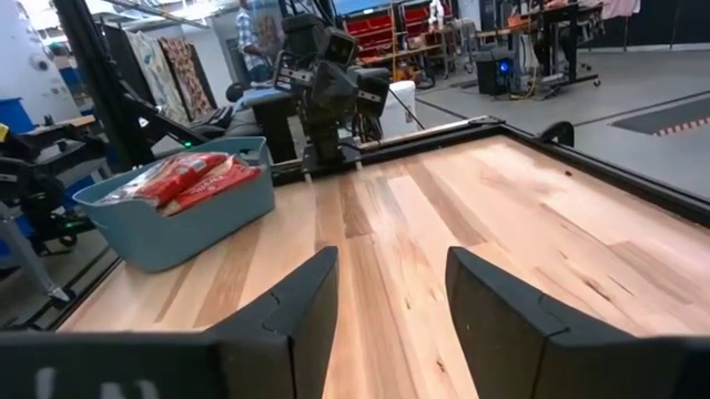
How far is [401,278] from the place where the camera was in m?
0.36

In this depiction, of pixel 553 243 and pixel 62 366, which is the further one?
pixel 553 243

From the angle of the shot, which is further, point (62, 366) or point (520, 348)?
point (520, 348)

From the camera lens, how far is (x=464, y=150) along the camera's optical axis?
27.61 inches

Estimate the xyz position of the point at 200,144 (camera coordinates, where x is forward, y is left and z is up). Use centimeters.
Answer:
(73.0, 31.8, 11.5)

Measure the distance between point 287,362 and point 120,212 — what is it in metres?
0.49

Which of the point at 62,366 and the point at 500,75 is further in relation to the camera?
the point at 500,75

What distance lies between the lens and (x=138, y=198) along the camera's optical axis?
0.47 metres

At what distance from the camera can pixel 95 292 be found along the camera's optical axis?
484 millimetres

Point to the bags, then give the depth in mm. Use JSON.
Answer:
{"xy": [190, 175], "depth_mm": 547}

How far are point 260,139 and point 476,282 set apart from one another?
0.61 m

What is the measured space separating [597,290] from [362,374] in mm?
202

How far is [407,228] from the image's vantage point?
457 millimetres

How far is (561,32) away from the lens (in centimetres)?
411.9

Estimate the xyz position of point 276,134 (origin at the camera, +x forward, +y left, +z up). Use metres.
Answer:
(1.237, 0.274, 0.228)

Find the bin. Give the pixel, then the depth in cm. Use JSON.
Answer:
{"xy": [190, 211], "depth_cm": 52.3}

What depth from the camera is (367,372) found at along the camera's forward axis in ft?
0.87

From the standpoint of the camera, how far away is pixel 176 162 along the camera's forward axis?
59.0cm

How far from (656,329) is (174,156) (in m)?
0.66
